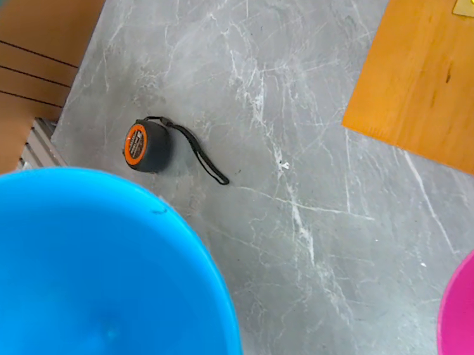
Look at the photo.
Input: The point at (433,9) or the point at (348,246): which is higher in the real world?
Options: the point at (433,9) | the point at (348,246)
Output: the point at (433,9)
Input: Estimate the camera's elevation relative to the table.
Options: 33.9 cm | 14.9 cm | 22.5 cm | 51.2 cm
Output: 33.9 cm
